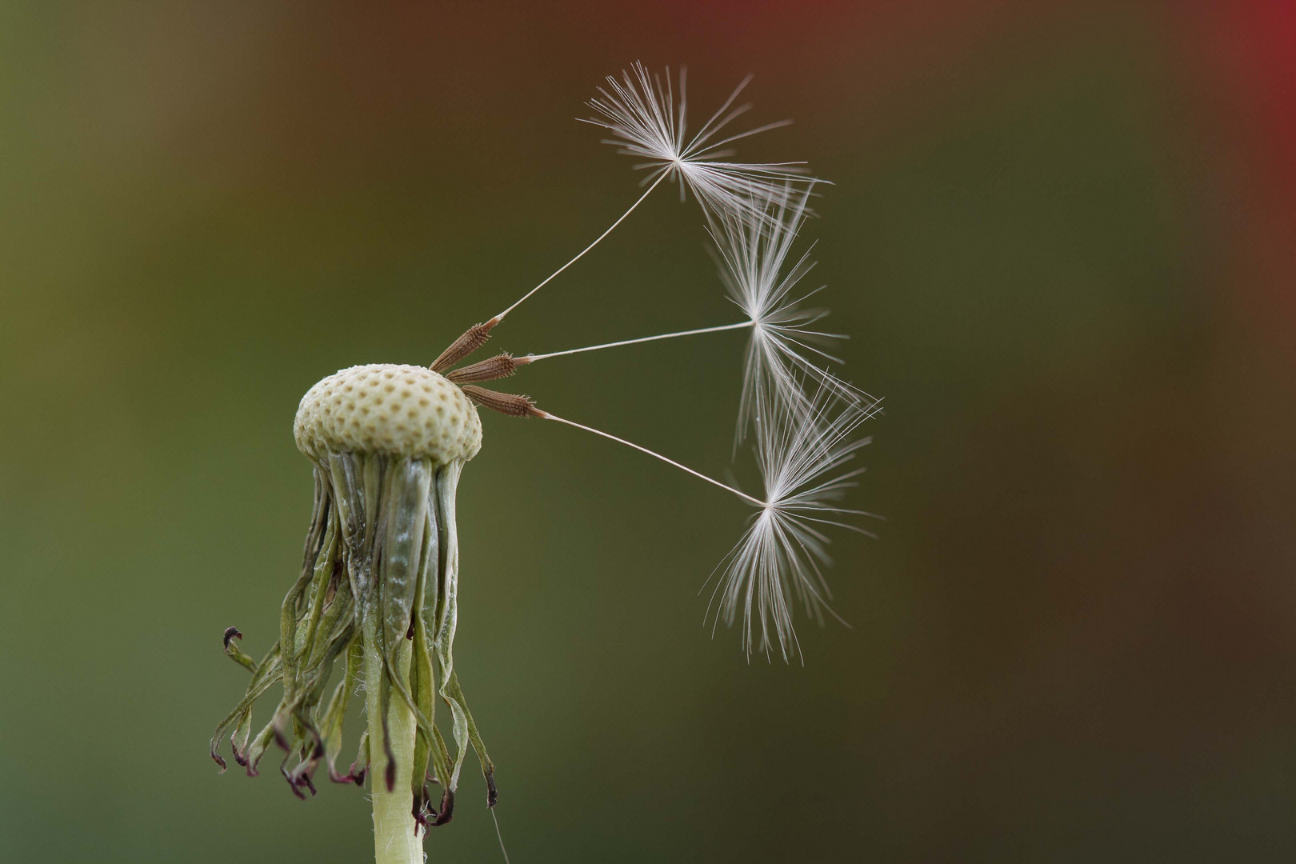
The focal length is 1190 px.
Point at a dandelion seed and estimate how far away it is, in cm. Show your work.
Position in the image: (678, 159)
Edges: (433, 366), (791, 121)
Apparent size = sqrt((791 - 433)^2 + (366 - 121)^2) = 434 px
Real size: about 2.0 cm
Distance = focal length * real size / apparent size = 1190 * 2.0 / 434 = 5.5 cm
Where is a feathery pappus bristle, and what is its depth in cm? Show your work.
Position in the image: (792, 520)
Edges: (748, 654), (828, 387)
Apparent size = sqrt((828 - 748)^2 + (654 - 387)^2) = 279 px
Real size: about 1.3 cm
Distance = focal length * real size / apparent size = 1190 * 1.3 / 279 = 5.5 cm
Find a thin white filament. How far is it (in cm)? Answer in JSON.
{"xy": [643, 340], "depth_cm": 4.4}
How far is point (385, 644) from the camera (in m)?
0.039
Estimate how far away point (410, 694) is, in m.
0.039
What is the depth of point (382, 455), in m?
0.039
